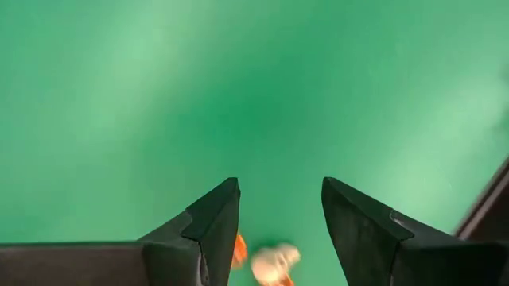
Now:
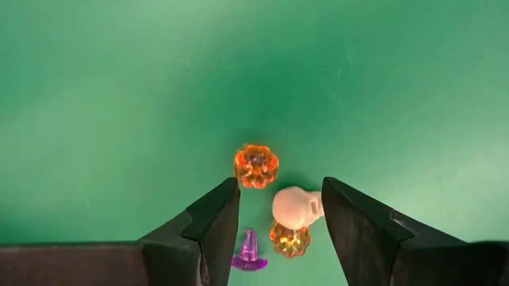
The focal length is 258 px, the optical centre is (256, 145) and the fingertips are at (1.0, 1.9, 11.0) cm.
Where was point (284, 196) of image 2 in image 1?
[257, 263]
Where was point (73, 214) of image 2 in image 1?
out of view
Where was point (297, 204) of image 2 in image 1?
[266, 266]
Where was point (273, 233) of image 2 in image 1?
out of view
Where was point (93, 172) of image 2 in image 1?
out of view
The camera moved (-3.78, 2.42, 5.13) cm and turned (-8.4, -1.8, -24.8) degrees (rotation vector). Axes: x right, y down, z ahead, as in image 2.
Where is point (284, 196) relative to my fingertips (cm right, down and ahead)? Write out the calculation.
Match in image 1: (257, 263)
Lens distortion: small
With the camera's turn undone = (257, 263) rotated by (8.4, 1.8, 24.8) degrees = (225, 213)
Disparity in x = 225 − 284 = -59 px
Pixels from centre = 225 − 256 = -31 px
Depth = (focal length × move right − pixels from centre × move ahead) / disparity = (258 × (-3.78) − (-31) × 5.13) / (-59) = (-975.24 − (-159.03)) / (-59) = -816.21 / (-59) = 13.8 cm
Right of the camera = (x − centre x) × depth / focal length = (284 − 256) × 13.8 / 258 = 1.5 cm
Down from the camera = (y − centre y) × depth / focal length = (196 − 145) × 13.8 / 258 = 2.7 cm
From the fingertips = (right, down, depth) − fingertips = (1.5, 2.7, 13.8) − (1.0, 1.9, 11.0) = (0.5, 0.8, 2.8) cm
Is that point where the fingertips would close? no
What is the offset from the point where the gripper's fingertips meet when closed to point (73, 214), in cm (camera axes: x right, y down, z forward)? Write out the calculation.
Match in image 1: out of view, so can't triangulate
Depth ≈ 13.3 cm
Right of the camera ≈ -9.6 cm
Down from the camera ≈ 3.6 cm
From the fingertips = (right, down, depth) − fingertips = (-9.6, 3.6, 13.3) − (1.0, 1.9, 11.0) = (-10.6, 1.7, 2.3) cm
Is that point where the fingertips would close? no
